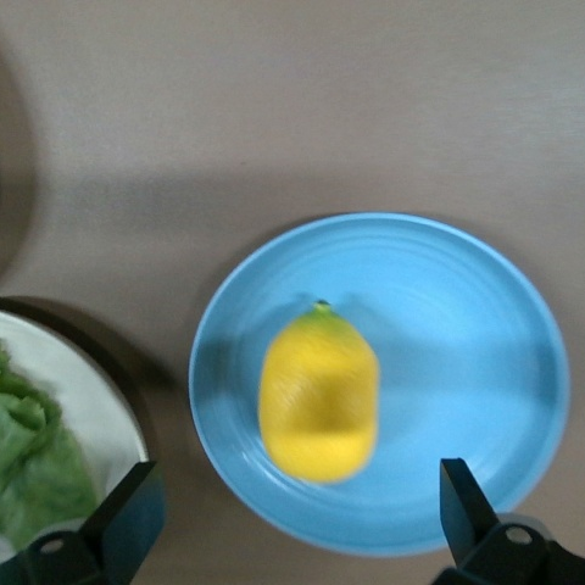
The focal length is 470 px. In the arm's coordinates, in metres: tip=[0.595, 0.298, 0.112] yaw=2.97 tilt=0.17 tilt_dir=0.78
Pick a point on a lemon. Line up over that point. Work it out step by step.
Lemon: at (319, 397)
Where the gripper would land: (318, 401)
Gap right in the image ≈ 0.001 m
Gap up in the image ≈ 0.002 m
Image right, in the arm's axes = (cos(yaw), sin(yaw)) = (cos(2.97), sin(2.97)) = (-0.985, 0.171)
Image up, in the arm's axes = (-sin(yaw), cos(yaw)) = (-0.171, -0.985)
Move = gap right × image right + gap up × image up = 0.001 × (-0.985, 0.171) + 0.002 × (-0.171, -0.985) = (-0.001, -0.002) m
New position = tip + move = (0.595, 0.298) + (-0.001, -0.002) = (0.594, 0.296) m
Length of the move = √((-0.001)² + (-0.002)²) = 0.002 m
Already lined up (within 0.02 m)? 0.002 < 0.02, so yes
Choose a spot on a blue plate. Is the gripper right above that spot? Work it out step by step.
Blue plate: at (471, 354)
Where the gripper would land: (318, 401)
Gap right in the image ≈ 0.075 m
Gap up in the image ≈ 0.005 m
Image right, in the arm's axes = (cos(yaw), sin(yaw)) = (cos(2.97), sin(2.97)) = (-0.985, 0.171)
Image up, in the arm's axes = (-sin(yaw), cos(yaw)) = (-0.171, -0.985)
Move = gap right × image right + gap up × image up = 0.075 × (-0.985, 0.171) + 0.005 × (-0.171, -0.985) = (-0.075, 0.008) m
New position = tip + move = (0.595, 0.298) + (-0.075, 0.008) = (0.520, 0.306) m
Length of the move = √((-0.075)² + 0.008²) = 0.075 m
Lined up (within 0.02 m)? 0.075 ≥ 0.02, so no
